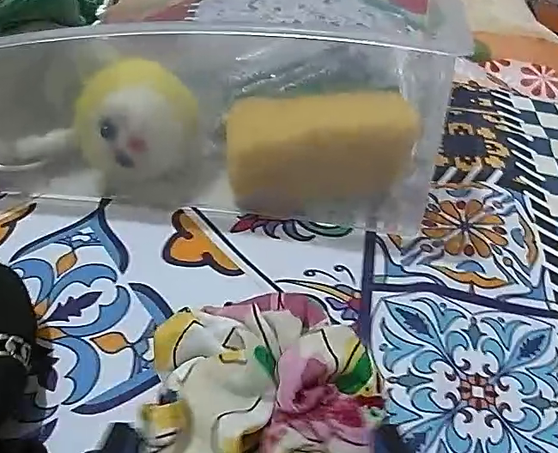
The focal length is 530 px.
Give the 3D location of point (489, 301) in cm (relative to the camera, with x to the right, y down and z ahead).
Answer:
(6.8, 2.2, 16.1)

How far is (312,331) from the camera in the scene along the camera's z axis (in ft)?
0.400

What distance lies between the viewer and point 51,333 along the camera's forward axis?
15.6 centimetres

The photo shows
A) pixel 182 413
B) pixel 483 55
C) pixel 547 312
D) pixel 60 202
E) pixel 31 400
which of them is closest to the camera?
pixel 182 413

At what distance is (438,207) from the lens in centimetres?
19.9

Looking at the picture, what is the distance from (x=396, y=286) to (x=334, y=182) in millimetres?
40

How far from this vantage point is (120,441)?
9.7 centimetres

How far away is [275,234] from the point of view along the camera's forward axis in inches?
7.36

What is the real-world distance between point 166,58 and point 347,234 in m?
0.086

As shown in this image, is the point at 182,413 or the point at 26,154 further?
the point at 26,154

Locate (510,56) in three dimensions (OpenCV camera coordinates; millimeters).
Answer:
(211, -163, 440)

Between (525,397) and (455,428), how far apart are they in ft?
0.086

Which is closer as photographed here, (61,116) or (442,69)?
(442,69)

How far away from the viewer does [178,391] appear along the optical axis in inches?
4.38

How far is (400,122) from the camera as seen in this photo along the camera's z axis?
0.506ft

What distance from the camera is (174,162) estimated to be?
18.6cm

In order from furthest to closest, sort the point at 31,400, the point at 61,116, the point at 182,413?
the point at 61,116
the point at 31,400
the point at 182,413

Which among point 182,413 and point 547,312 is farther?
point 547,312

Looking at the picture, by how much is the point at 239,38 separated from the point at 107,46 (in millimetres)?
44

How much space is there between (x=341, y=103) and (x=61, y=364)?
0.375ft

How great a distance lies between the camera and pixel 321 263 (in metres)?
0.176

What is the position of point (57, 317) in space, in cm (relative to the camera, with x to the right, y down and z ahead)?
(-7.2, 2.8, 16.0)

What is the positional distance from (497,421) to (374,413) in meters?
0.041
